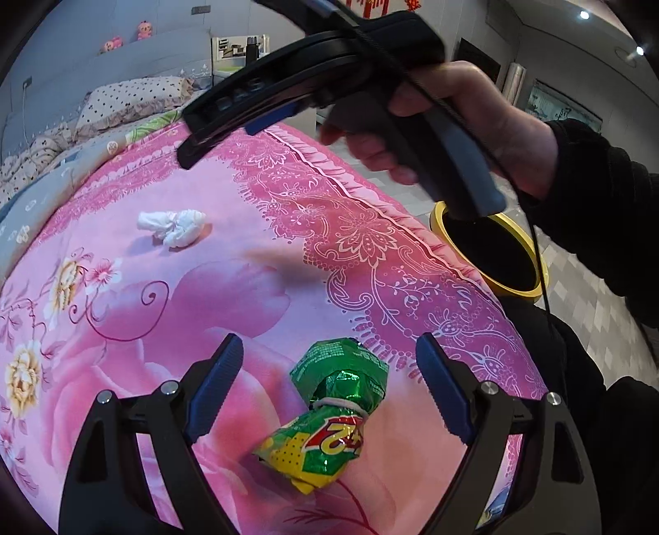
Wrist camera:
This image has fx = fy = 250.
**Question:** What's the depth to the pink floral blanket located at 206,287? Not visible? Then just say "not visible".
**Answer:** 21.1 cm

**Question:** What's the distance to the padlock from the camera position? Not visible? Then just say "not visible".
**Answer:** not visible

**Question:** Check whether the camera can see a crumpled white tissue.
**Answer:** yes

**Question:** Point to the yellow-rimmed bin, then give the depth in cm. Not visible? Then just say "not visible".
**Answer:** 498,254, 49.9 cm

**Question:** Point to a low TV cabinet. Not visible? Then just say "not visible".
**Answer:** not visible

